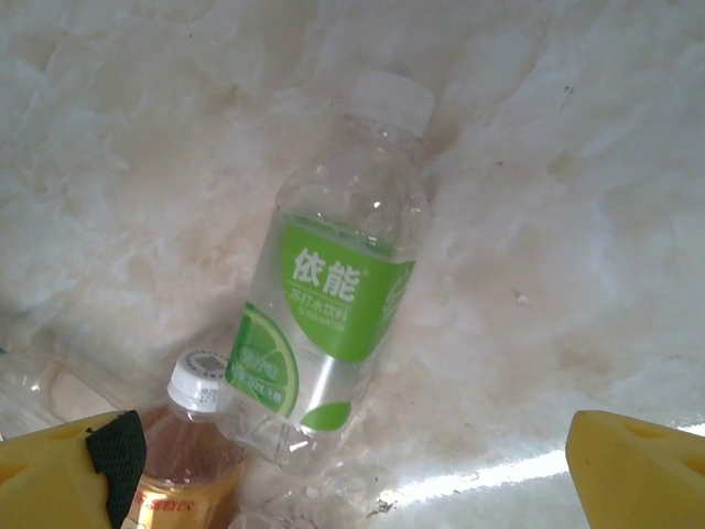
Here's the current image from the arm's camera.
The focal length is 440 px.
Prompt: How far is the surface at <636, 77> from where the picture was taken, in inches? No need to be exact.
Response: approximately 7 in

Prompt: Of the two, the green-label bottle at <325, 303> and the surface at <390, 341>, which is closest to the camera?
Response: the green-label bottle at <325, 303>

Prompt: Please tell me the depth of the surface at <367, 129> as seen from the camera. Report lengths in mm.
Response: approximately 201 mm

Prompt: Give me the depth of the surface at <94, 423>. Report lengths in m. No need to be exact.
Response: approximately 0.08 m

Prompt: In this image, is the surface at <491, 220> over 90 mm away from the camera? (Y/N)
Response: Y

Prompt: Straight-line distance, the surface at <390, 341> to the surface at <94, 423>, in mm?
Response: approximately 144 mm

